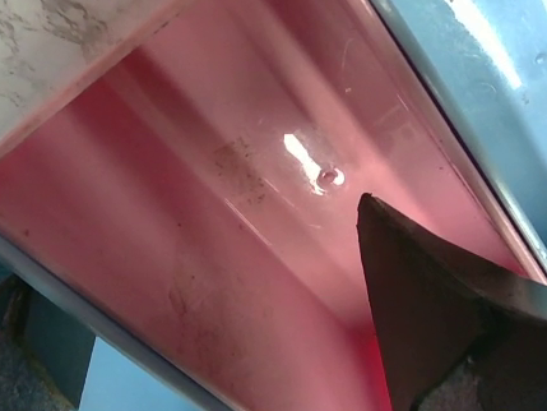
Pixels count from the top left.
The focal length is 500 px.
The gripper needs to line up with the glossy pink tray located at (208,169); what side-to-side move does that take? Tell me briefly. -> Best guess: 9 millimeters to the left.
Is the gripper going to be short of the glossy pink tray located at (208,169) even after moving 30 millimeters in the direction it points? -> No.
